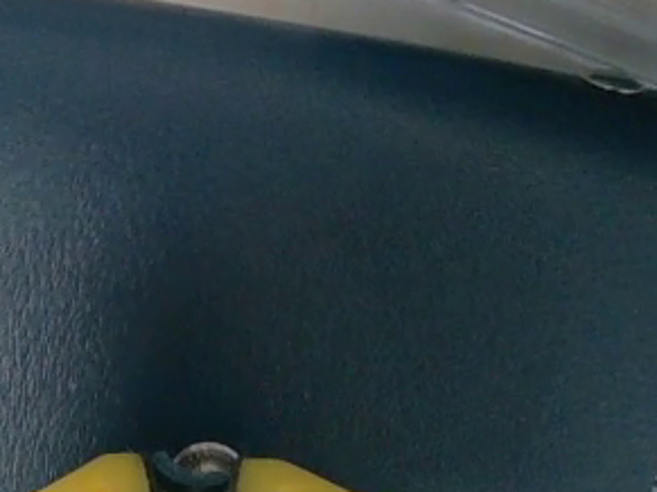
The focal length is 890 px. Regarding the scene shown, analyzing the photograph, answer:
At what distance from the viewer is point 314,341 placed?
97 millimetres

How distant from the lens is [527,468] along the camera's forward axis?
0.10 meters

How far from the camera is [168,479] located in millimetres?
88

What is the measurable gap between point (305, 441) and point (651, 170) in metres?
0.05

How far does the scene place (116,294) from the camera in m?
0.09

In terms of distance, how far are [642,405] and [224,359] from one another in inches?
1.81

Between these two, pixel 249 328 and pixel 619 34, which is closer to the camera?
pixel 249 328

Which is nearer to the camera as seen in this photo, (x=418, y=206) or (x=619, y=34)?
(x=418, y=206)

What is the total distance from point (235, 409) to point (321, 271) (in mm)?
18

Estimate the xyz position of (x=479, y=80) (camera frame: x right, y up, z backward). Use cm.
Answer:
(1.6, 1.8, -9.8)

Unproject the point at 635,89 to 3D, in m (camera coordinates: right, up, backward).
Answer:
(0.034, 0.018, -0.105)

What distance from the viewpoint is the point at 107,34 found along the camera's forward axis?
0.09 meters

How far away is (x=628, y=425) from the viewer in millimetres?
104

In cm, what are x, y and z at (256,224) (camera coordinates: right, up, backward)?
(-0.8, 0.2, -9.3)

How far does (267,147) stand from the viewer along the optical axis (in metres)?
0.09

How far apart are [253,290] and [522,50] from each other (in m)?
0.05

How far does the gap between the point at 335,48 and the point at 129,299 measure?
1.36 inches

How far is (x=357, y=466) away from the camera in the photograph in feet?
0.33

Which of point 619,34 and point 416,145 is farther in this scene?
point 619,34

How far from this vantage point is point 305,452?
9.9 centimetres

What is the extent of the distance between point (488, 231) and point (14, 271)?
50 mm
